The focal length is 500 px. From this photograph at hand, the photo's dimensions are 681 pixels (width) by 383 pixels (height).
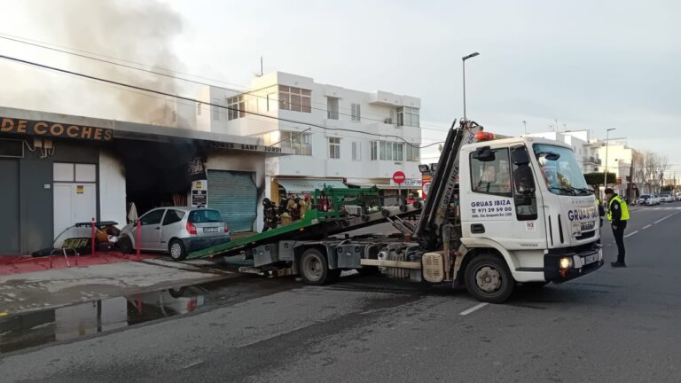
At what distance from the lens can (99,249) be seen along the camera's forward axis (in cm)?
1459

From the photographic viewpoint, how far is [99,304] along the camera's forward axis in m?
8.45

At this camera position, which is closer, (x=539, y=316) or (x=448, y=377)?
(x=448, y=377)

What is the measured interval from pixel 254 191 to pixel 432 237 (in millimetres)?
14298

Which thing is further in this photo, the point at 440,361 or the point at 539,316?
the point at 539,316

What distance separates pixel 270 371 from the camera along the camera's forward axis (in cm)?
463

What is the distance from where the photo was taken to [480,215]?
7.13m

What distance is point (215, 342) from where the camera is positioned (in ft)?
18.8

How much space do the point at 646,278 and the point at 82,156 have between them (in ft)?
49.0

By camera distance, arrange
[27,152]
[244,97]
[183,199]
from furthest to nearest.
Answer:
1. [244,97]
2. [183,199]
3. [27,152]

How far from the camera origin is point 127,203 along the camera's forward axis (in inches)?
704

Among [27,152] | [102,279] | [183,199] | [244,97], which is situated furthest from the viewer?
[244,97]

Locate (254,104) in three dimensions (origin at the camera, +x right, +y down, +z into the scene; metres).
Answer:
(-6.48, -6.62, 37.75)

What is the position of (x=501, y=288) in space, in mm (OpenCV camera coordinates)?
(2250, 1358, 6969)

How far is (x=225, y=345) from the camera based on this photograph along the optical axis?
5.59 m

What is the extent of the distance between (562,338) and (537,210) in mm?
1816

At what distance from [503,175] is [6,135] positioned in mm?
13019

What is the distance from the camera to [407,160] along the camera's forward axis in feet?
146

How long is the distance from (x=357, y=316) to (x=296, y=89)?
106 feet

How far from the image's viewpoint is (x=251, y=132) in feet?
123

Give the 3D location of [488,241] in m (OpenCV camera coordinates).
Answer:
(2.07, 0.70, 7.00)

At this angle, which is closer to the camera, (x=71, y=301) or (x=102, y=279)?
(x=71, y=301)

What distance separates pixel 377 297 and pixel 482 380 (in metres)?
3.95
